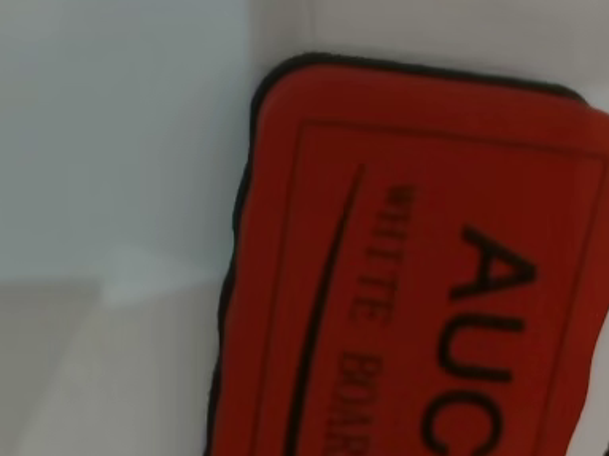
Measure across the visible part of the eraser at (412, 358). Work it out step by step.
True span ≈ 5.4 cm
Edge pixels: (223, 332), (587, 383)
Span in pixels = √((587 − 223)² + (383 − 332)²) = 368 px
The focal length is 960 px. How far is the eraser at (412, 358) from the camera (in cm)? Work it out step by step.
Distance from the camera = focal length × true span ÷ span in pixels = 960 × 5.4 ÷ 368 = 14.1 cm
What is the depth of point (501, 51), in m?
0.141
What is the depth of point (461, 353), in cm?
14.2
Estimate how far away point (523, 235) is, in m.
0.137
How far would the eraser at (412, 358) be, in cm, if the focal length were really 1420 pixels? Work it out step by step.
Distance from the camera = focal length × true span ÷ span in pixels = 1420 × 5.4 ÷ 368 = 20.8 cm
